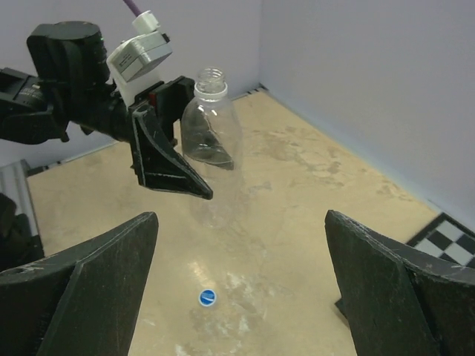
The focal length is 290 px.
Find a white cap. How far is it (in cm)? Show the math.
Pixel: (145, 24)
Opposite edges: (136, 30), (155, 17)
Apparent span = sqrt((155 - 136)^2 + (30 - 17)^2) = 23 px
True span ≈ 2.2 cm
Depth = focal length * true span / apparent span = 290 * 2.2 / 23 = 27.7 cm
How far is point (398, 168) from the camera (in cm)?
67.8
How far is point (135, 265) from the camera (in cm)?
12.0
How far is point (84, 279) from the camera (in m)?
0.083
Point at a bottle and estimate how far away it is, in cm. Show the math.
Pixel: (211, 131)
Opposite edges: (182, 147), (242, 147)
Apparent span = 242 - 182 = 60 px
True span ≈ 6.5 cm
Depth = focal length * true span / apparent span = 290 * 6.5 / 60 = 31.4 cm
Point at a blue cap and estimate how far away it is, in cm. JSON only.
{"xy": [206, 298], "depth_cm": 47.2}
